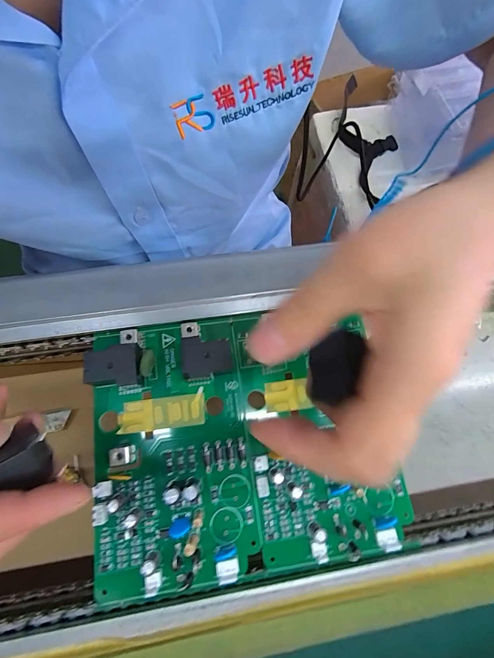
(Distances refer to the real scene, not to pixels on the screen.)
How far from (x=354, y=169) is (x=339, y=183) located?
0.128 feet

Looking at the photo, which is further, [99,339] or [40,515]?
[99,339]

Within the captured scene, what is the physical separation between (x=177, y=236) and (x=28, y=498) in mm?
186

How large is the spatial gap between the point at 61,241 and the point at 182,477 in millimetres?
176

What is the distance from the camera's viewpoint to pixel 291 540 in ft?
0.605

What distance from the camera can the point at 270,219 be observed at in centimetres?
39.2

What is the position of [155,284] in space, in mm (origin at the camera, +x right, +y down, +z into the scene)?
(-66, -32, 220)

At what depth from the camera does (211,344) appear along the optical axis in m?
0.194

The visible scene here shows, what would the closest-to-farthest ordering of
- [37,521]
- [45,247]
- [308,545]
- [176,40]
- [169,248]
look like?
[37,521] < [176,40] < [308,545] < [45,247] < [169,248]

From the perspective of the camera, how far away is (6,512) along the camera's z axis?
0.107m

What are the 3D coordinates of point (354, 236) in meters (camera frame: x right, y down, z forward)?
(0.037, -0.032, 0.104)

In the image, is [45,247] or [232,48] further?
[45,247]

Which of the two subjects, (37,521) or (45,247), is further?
(45,247)

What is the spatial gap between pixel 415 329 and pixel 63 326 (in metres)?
0.209

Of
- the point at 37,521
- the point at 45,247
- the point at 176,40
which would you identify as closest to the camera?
the point at 37,521

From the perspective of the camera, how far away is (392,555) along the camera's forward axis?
183 millimetres

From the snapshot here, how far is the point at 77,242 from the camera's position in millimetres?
213

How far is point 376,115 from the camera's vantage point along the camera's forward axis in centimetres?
60.0

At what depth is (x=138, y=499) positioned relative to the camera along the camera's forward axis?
0.186 m

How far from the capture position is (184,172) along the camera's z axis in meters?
0.198

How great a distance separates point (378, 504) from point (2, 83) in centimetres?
30.2

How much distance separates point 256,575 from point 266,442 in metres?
0.114

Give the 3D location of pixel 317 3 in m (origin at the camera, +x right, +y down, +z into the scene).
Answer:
(0.033, -0.152, 0.142)
